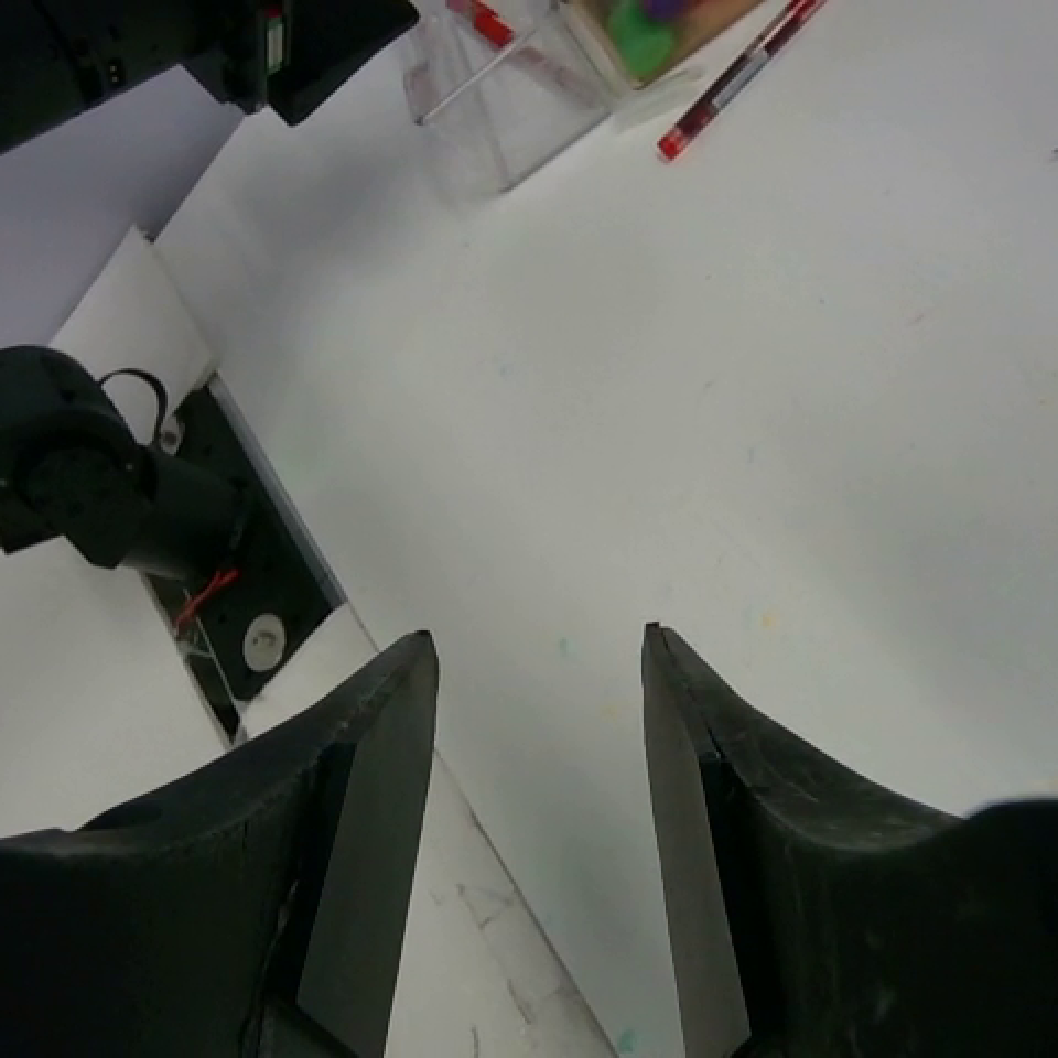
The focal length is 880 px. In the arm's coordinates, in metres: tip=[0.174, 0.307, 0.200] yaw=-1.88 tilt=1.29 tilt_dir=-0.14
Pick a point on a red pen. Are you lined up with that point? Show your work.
Red pen: pixel (757, 49)
Where the gripper would land if lowered vertically: (830, 754)
Error right in the picture ≈ 0.012 m (measured in the arm's xy plane; from this camera angle, the point appears left of the landing spot)
Error up in the picture ≈ 0.289 m
Picture right, in the arm's axes = (cos(yaw), sin(yaw)) = (cos(-1.88), sin(-1.88)) = (-0.304, -0.953)
Picture up, in the arm's axes = (-sin(yaw), cos(yaw)) = (0.953, -0.304)
Move = error right × picture right + error up × picture up = 0.012 × (-0.304, -0.953) + 0.289 × (0.953, -0.304) = (0.272, -0.099) m
Target = tip + move = (0.174, 0.307) + (0.272, -0.099) = (0.446, 0.208) m
Length of the move = √(0.272² + (-0.099)²) = 0.289 m
Lined up (within 0.02 m)? 0.289 ≥ 0.02, so no
